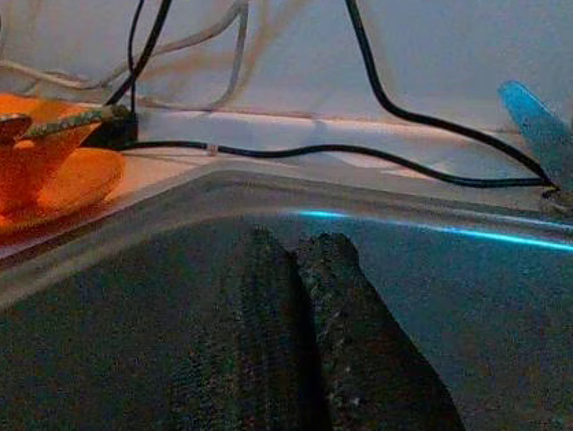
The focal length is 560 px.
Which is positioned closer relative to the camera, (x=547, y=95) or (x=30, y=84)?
(x=547, y=95)

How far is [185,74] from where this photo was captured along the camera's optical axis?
0.50m

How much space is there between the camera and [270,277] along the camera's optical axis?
0.265ft

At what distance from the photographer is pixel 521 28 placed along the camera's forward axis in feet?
1.19

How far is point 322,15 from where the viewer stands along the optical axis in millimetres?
422

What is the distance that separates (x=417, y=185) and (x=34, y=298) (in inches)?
10.36

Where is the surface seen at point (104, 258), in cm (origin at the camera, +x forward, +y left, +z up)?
(31.2, 10.5, -2.5)

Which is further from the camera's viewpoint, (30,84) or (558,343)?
(30,84)

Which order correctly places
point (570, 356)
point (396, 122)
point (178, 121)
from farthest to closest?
point (178, 121)
point (396, 122)
point (570, 356)

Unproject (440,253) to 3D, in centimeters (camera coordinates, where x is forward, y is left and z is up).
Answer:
(34.0, -9.3, -2.3)

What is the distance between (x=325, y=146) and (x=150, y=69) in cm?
19.0

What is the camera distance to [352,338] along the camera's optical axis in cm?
6.8

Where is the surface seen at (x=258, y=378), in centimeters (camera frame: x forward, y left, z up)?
(6.3, 0.3, -1.8)

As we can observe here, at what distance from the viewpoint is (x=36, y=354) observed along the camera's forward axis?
0.894ft

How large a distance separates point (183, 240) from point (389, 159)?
0.17 m

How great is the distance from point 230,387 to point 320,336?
0.55 inches

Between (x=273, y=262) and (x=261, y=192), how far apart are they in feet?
1.03

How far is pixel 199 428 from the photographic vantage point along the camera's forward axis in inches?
2.37

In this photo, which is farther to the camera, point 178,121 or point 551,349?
point 178,121

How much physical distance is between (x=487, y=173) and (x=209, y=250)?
19.9 centimetres

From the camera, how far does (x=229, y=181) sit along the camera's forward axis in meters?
0.42

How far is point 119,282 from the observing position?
0.32 metres

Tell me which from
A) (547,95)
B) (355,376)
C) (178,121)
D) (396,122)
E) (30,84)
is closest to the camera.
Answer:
(355,376)
